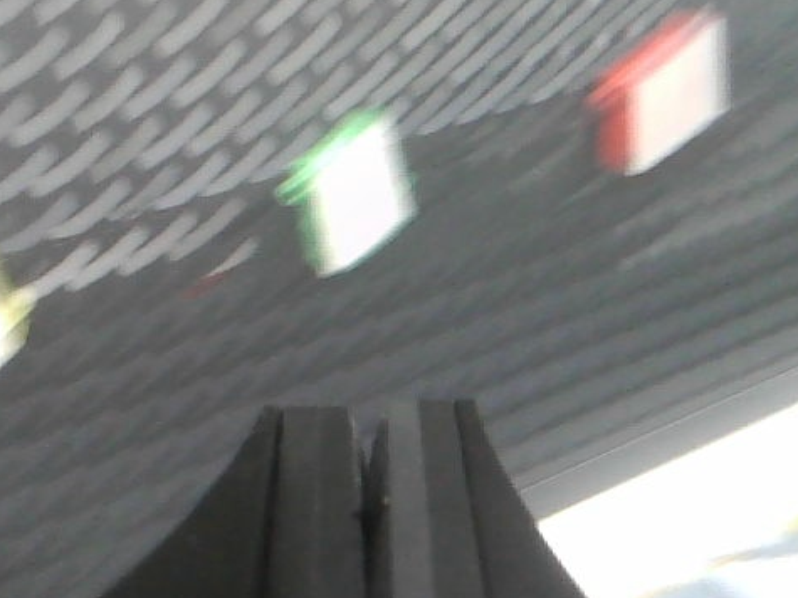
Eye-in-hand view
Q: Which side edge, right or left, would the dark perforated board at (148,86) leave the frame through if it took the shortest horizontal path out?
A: left
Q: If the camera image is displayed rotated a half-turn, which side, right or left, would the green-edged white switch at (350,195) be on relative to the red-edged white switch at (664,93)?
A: right
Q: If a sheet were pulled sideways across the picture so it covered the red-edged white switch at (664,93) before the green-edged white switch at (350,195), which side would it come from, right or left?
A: right
